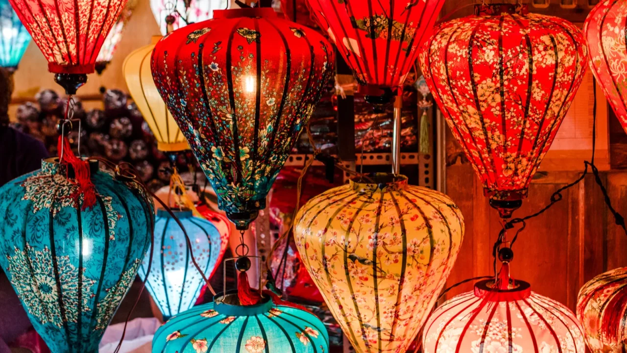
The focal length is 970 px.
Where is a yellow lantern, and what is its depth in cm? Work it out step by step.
Position in the image: (152, 100)
Edges: (133, 51), (172, 151)
Apparent size = √((172 - 133)² + (151 - 51)²) = 107 px
Physical size ≈ 25.9 cm
Distance = focal length · physical size / apparent size = 970 · 25.9 / 107 = 234.8 cm
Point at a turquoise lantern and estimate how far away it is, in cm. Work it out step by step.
Position in the image: (243, 329)
Edges: (157, 330), (325, 329)
Apparent size = √((325 - 157)² + (330 - 329)²) = 168 px
Physical size ≈ 30.8 cm
Distance = focal length · physical size / apparent size = 970 · 30.8 / 168 = 177.8 cm
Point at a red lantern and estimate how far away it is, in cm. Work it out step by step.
Position in the image: (504, 91)
Edges: (504, 4), (504, 215)
Apparent size = 215 - 4 = 211 px
Physical size ≈ 39.4 cm
Distance = focal length · physical size / apparent size = 970 · 39.4 / 211 = 181.1 cm
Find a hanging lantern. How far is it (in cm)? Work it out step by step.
Position in the image: (241, 98)
Edges: (237, 228), (245, 9)
Apparent size = √((245 - 237)² + (228 - 9)²) = 219 px
Physical size ≈ 39.2 cm
Distance = focal length · physical size / apparent size = 970 · 39.2 / 219 = 173.6 cm
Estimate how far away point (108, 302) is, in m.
1.903
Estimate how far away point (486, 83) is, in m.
1.783
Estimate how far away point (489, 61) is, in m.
1.771
